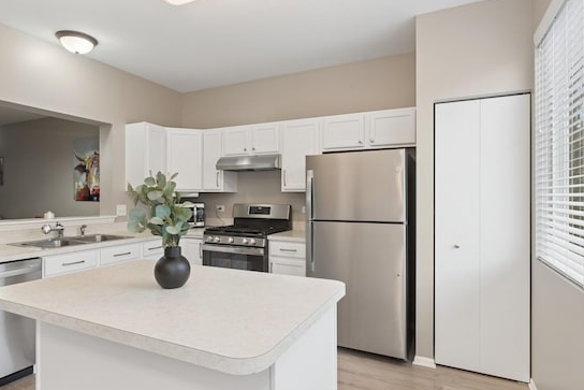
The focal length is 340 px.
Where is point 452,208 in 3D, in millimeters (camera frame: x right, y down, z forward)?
(1201, 105, 2625)

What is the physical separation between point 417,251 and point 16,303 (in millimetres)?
2491

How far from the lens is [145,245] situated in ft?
11.3

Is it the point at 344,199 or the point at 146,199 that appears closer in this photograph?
the point at 146,199

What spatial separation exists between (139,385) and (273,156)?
2.79 metres

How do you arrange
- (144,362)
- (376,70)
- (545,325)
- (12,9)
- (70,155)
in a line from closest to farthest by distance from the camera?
1. (144,362)
2. (545,325)
3. (12,9)
4. (376,70)
5. (70,155)

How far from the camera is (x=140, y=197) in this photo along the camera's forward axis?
138 centimetres

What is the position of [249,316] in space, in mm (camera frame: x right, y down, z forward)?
(-140, 398, 1125)

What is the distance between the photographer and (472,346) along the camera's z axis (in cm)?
255

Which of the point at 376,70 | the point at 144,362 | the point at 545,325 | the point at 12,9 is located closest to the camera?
the point at 144,362

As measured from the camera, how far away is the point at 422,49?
108 inches

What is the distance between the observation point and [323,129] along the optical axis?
3.50 metres

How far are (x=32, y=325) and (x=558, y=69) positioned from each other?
149 inches

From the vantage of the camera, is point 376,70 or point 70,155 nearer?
point 376,70

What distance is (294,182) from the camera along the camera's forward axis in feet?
12.0

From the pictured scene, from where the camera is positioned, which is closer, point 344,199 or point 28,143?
point 344,199

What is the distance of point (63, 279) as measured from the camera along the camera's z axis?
161 centimetres

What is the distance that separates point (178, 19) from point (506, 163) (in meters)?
2.73

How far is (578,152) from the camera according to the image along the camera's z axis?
5.74 feet

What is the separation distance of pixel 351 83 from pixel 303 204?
143cm

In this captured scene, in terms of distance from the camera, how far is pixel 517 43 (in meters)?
2.46

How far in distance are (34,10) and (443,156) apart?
332 cm

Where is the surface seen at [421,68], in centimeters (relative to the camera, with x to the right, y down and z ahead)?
(101, -99, 274)
